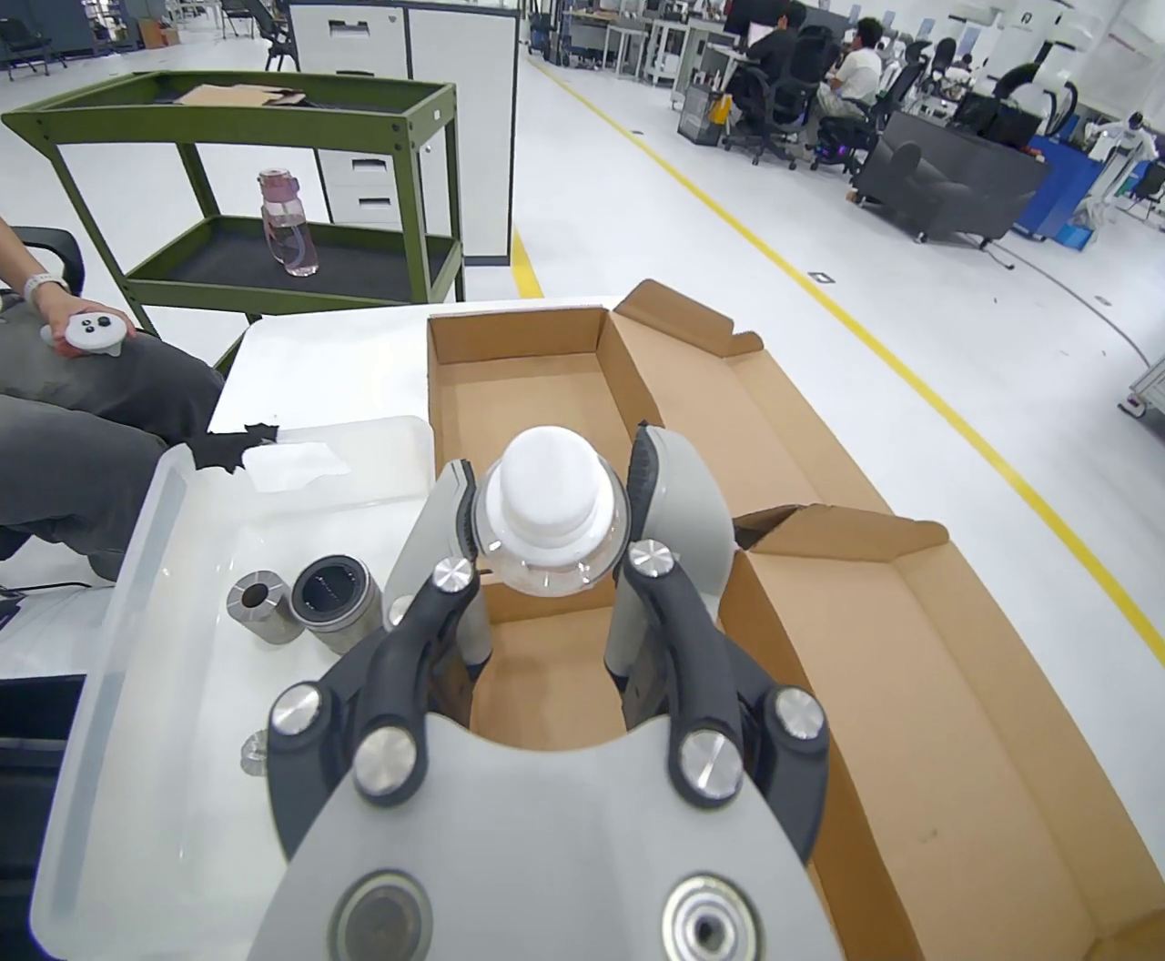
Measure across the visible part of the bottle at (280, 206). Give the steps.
Real size ≈ 22.0 cm
Endpoints: (271, 169), (299, 275)
Apparent size = √((299 − 271)² + (275 − 169)²) = 110 px
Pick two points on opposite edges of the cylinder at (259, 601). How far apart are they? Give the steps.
Real size ≈ 5.9 cm
Endpoints: (238, 580), (295, 637)
Apparent size = √((295 − 238)² + (637 − 580)²) = 81 px
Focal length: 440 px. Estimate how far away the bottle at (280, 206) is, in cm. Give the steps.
Distance = focal length × real size ÷ apparent size = 440 × 22.0 ÷ 110 = 88.0 cm
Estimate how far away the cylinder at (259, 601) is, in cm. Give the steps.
Distance = focal length × real size ÷ apparent size = 440 × 5.9 ÷ 81 = 32.0 cm
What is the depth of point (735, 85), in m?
3.537
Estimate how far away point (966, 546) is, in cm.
117.9
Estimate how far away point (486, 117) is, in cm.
162.8
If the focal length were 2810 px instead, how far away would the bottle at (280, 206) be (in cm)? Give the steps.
Distance = focal length × real size ÷ apparent size = 2810 × 22.0 ÷ 110 = 562.0 cm
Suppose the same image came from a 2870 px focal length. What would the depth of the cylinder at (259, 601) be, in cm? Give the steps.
Distance = focal length × real size ÷ apparent size = 2870 × 5.9 ÷ 81 = 209.0 cm
